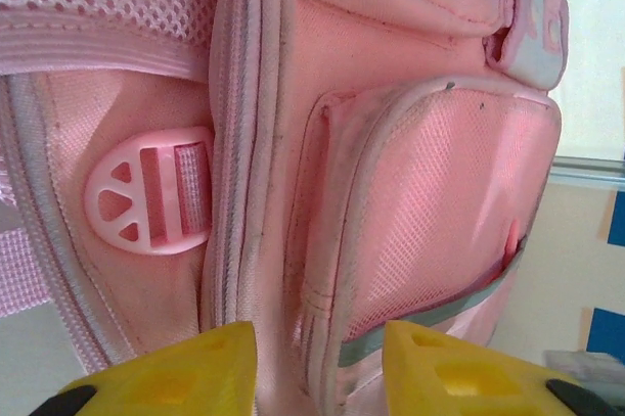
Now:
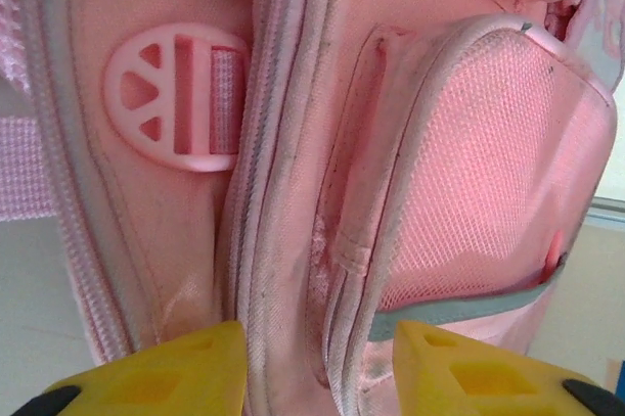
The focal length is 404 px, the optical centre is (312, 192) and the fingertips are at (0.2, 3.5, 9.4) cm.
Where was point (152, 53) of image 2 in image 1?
[122, 171]
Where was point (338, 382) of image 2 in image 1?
[317, 400]
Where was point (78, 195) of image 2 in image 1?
[73, 298]
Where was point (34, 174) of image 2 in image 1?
[32, 272]
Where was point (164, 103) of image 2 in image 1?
[138, 209]
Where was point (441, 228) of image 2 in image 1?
[394, 261]
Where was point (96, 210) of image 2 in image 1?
[91, 309]
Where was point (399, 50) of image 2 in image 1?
[339, 124]
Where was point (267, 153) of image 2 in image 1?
[238, 235]
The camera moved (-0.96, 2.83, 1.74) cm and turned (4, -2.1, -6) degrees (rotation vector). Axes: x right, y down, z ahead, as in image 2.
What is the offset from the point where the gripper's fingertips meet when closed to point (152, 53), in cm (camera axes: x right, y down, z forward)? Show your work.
Same point in image 1: (122, 171)
Lens distortion: small
Corrected for the turn = (122, 171) rotated by (-4, 2.1, 6) degrees = (142, 181)
Shift in y = 181 - 53 = 128 px
Pixels from centre = 181 - 192 = -11 px
Depth = (focal length · move down - pixels from centre · move ahead) / shift = (404 · 2.83 - (-11) · 1.74) / 128 = (1143.32 - (-19.14)) / 128 = 1162.46 / 128 = 9.1 cm
Right of the camera = (x - centre x) · depth / focal length = (152 - 312) · 9.1 / 404 = -3.6 cm
Down from the camera = (y - centre y) · depth / focal length = (53 - 192) · 9.1 / 404 = -3.1 cm
From the fingertips = (right, down, depth) - fingertips = (-3.6, -3.1, 9.1) - (0.2, 3.5, 9.4) = (-3.8, -6.6, -0.3) cm
Would the fingertips close on that exact spot? no
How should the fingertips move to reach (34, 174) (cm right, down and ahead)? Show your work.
Same point in image 1: (32, 272)
Lens distortion: small
Corrected for the turn = (32, 272) rotated by (-4, 2.1, 6) degrees = (42, 270)
Shift in y = 270 - 174 = 96 px
Pixels from centre = 270 - 192 = 78 px
Depth = (focal length · move down - pixels from centre · move ahead) / shift = (404 · 2.83 - 78 · 1.74) / 96 = (1143.32 - 135.72) / 96 = 1007.6 / 96 = 10.5 cm
Right of the camera = (x - centre x) · depth / focal length = (34 - 312) · 10.5 / 404 = -7.2 cm
Down from the camera = (y - centre y) · depth / focal length = (174 - 192) · 10.5 / 404 = -0.5 cm
From the fingertips = (right, down, depth) - fingertips = (-7.2, -0.5, 10.5) - (0.2, 3.5, 9.4) = (-7.4, -4.0, 1.1) cm
Would the fingertips close on that exact spot? no
